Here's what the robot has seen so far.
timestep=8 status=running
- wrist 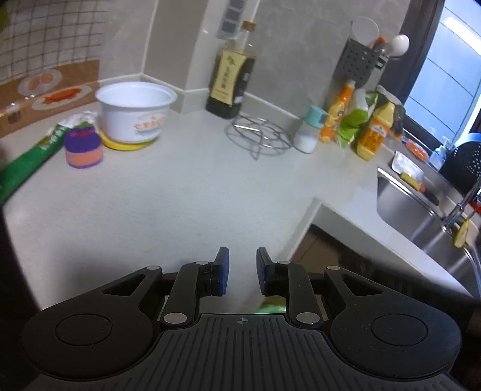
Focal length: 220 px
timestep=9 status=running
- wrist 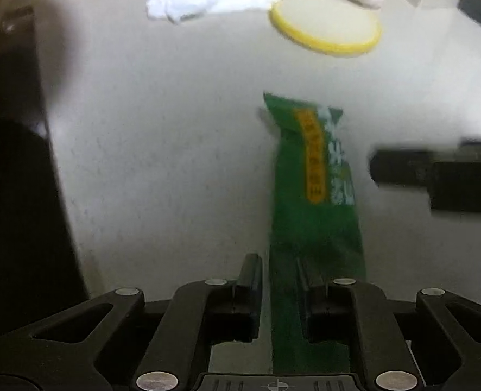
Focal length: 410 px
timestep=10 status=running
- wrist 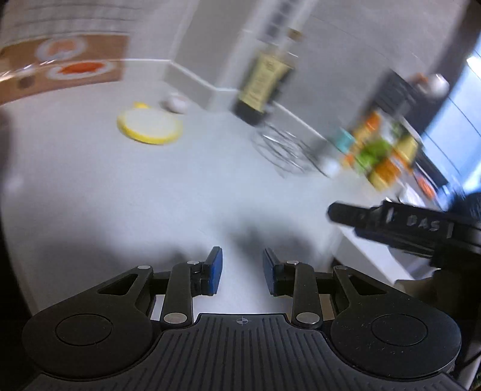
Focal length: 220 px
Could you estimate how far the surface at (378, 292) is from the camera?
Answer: The range from the camera to the surface at (378, 292) is 0.068 meters.
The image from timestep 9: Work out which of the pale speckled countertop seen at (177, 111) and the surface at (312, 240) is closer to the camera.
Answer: Comparing the pale speckled countertop seen at (177, 111) and the surface at (312, 240), the smaller distance from the camera belongs to the surface at (312, 240).
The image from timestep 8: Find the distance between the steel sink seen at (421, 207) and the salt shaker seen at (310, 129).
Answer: distance from the steel sink seen at (421, 207) to the salt shaker seen at (310, 129) is roughly 0.593 meters
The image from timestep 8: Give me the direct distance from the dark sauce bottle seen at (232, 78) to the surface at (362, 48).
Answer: The vector from the dark sauce bottle seen at (232, 78) to the surface at (362, 48) has a length of 0.359 meters.
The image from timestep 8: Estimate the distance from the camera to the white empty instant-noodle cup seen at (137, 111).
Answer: The white empty instant-noodle cup seen at (137, 111) is at a depth of 0.311 meters.
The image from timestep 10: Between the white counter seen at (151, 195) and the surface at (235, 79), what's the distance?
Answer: The surface at (235, 79) lies at a distance from the white counter seen at (151, 195) of about 0.386 meters.
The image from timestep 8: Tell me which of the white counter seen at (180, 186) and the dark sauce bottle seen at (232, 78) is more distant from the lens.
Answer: Between the dark sauce bottle seen at (232, 78) and the white counter seen at (180, 186), the one that lies farther from the camera is the dark sauce bottle.
